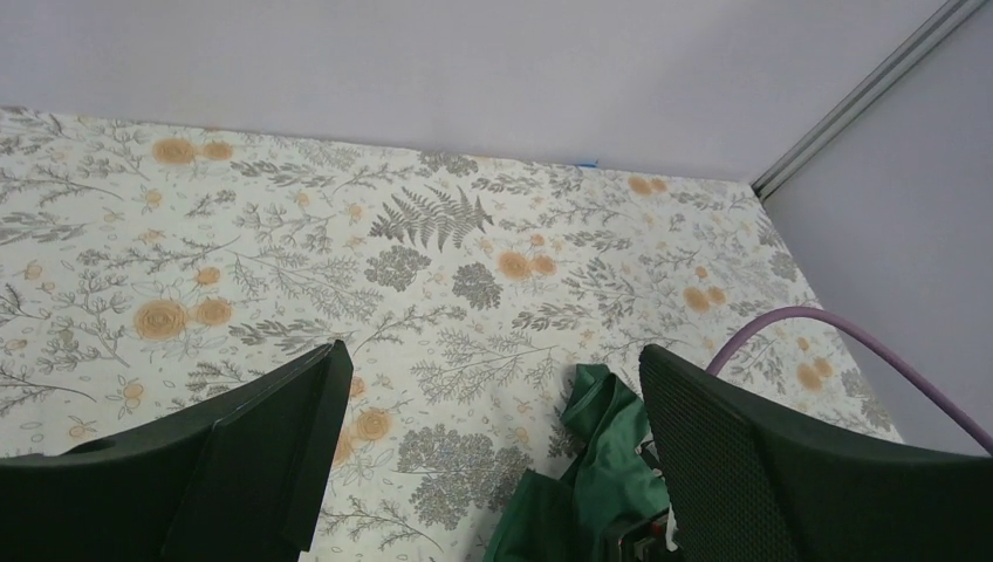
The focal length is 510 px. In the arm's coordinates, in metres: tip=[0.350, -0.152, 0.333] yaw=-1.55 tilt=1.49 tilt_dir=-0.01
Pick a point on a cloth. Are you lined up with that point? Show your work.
Cloth: at (560, 514)
Going straight down, the gripper lands at: (358, 530)
Offset right in the image: about 0.163 m
Offset up in the image: about 0.017 m
Image right, in the arm's axes = (cos(yaw), sin(yaw)) = (cos(-1.55), sin(-1.55)) = (0.021, -1.000)
Image up, in the arm's axes = (-sin(yaw), cos(yaw)) = (1.000, 0.021)
Move = offset right * image right + offset up * image up = 0.163 * (0.021, -1.000) + 0.017 * (1.000, 0.021) = (0.020, -0.163) m
Goal = tip + move = (0.350, -0.152) + (0.020, -0.163) = (0.370, -0.315) m
Distance to move = sqrt(0.020^2 + (-0.163)^2) = 0.164 m
Lined up (within 0.02 m)? 0.164 >= 0.02, so no
